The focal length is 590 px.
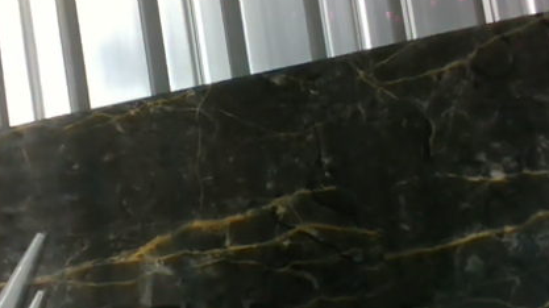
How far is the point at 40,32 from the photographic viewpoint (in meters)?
0.281

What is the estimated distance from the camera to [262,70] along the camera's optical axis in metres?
0.286

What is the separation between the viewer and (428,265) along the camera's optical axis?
0.284 metres

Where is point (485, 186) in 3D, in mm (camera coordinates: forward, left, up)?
(288, -98, -15)

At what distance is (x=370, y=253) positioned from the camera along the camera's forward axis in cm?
28.3

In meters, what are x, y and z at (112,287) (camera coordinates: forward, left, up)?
(0.274, 0.076, -0.063)

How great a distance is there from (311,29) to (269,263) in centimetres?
11.4

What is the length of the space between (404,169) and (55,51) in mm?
176

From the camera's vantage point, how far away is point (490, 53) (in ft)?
0.957

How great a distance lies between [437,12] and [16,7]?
20.4 cm

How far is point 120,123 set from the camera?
10.99 inches

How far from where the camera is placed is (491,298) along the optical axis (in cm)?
28.5

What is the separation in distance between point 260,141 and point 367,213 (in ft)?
0.200

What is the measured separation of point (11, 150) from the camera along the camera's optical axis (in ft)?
0.903

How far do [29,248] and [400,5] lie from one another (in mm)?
211

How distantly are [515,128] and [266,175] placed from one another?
0.118 meters

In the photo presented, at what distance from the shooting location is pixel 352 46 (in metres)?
0.289

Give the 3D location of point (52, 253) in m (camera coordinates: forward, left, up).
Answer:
(0.274, 0.105, -0.047)
